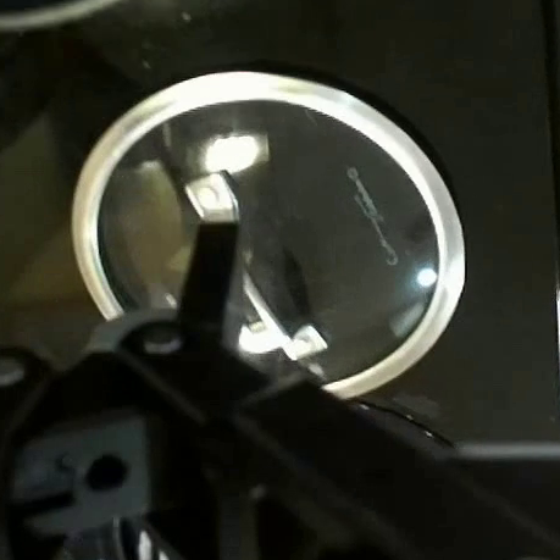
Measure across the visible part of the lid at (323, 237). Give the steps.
Actual size ≈ 17.5 cm
Endpoints: (89, 157), (462, 285)
Size in pixels = sqrt((462 - 89)^2 + (285 - 157)^2) = 394 px
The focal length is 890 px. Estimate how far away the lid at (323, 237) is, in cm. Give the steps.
Depth = focal length * actual size / size in pixels = 890 * 17.5 / 394 = 39.5 cm
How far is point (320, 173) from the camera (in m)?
0.385
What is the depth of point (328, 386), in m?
0.438
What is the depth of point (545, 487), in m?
0.091
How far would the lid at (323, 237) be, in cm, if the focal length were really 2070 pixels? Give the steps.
Depth = focal length * actual size / size in pixels = 2070 * 17.5 / 394 = 91.9 cm
